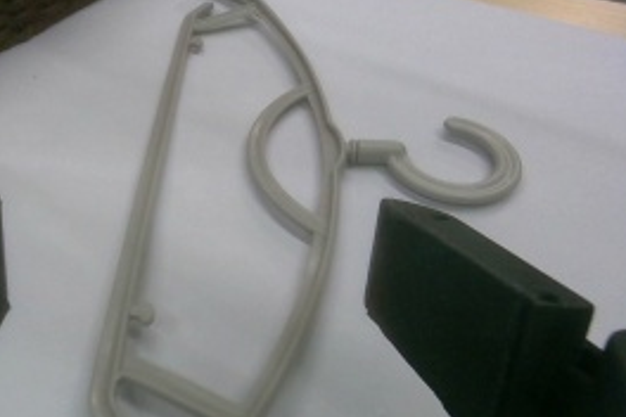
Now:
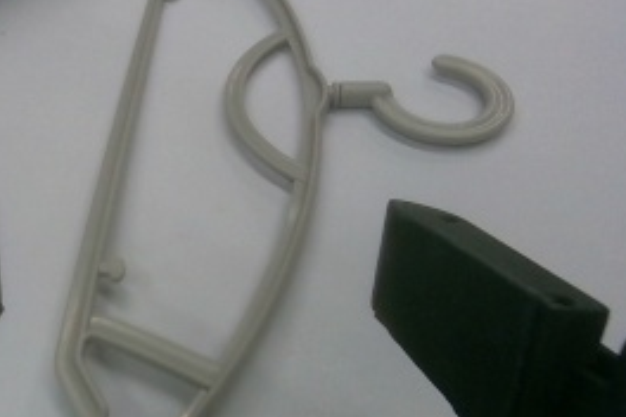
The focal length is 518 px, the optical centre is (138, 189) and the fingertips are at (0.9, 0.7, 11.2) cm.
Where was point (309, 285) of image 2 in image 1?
[328, 336]
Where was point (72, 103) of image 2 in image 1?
[101, 148]
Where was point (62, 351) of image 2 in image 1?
[95, 390]
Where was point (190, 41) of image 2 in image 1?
[214, 93]
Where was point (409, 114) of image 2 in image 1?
[421, 174]
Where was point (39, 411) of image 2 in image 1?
out of view
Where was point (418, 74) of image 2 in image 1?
[431, 135]
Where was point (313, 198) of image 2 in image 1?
[332, 251]
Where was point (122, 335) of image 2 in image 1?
[151, 377]
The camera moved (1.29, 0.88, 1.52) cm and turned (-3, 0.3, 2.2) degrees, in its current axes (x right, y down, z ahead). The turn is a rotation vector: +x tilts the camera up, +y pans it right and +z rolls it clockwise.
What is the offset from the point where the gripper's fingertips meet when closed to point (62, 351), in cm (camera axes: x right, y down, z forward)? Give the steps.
Match in image 1: (95, 390)
Lens distortion: small
Corrected for the turn = (95, 390) rotated by (3, -0.3, -2.2) degrees = (100, 361)
Parallax in x = 100 - 62 = 38 px
Pixels from centre = 100 - 138 = -38 px
Depth = (focal length * move right - pixels from centre * move ahead) / parallax = (518 * 1.29 - (-38) * 1.52) / 38 = (668.22 - (-57.76)) / 38 = 725.98 / 38 = 19.1 cm
Right of the camera = (x - centre x) * depth / focal length = (62 - 138) * 19.1 / 518 = -2.8 cm
Down from the camera = (y - centre y) * depth / focal length = (351 - 189) * 19.1 / 518 = 6.0 cm
Offset = (right, down, depth) - fingertips = (-2.8, 6.0, 19.1) - (0.9, 0.7, 11.2) = (-3.7, 5.3, 7.9) cm
Between the fingers? no
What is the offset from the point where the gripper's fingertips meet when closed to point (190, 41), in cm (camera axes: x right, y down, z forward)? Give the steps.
Match in image 1: (214, 93)
Lens distortion: small
Corrected for the turn = (214, 93) rotated by (3, -0.3, -2.2) degrees = (208, 62)
Parallax in y = 62 - 41 = 21 px
Pixels from centre = 62 - 189 = -127 px
Depth = (focal length * move down - pixels from centre * move ahead) / parallax = (518 * 0.88 - (-127) * 1.52) / 21 = (455.84 - (-193.04)) / 21 = 648.88 / 21 = 30.9 cm
Right of the camera = (x - centre x) * depth / focal length = (190 - 138) * 30.9 / 518 = 3.1 cm
Down from the camera = (y - centre y) * depth / focal length = (41 - 189) * 30.9 / 518 = -8.8 cm
Offset = (right, down, depth) - fingertips = (3.1, -8.8, 30.9) - (0.9, 0.7, 11.2) = (2.2, -9.5, 19.7) cm
Between the fingers? no
